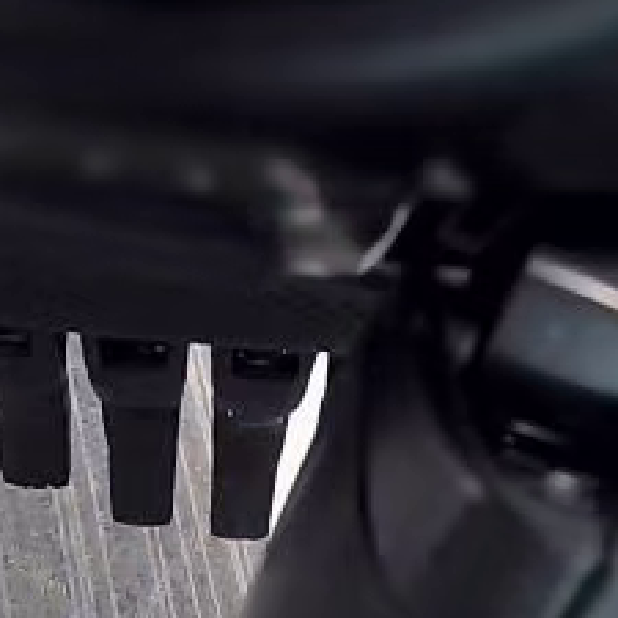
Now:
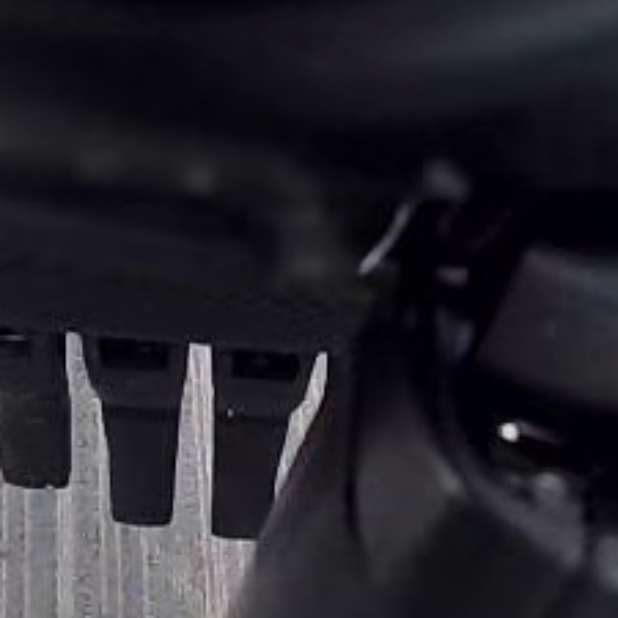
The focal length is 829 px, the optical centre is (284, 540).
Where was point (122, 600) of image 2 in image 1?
out of view
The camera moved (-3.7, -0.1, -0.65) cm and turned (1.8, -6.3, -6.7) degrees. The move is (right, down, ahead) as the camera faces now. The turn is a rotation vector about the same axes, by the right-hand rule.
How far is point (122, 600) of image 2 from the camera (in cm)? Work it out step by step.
Match in image 1: out of view, so can't triangulate
Depth: about 65.1 cm
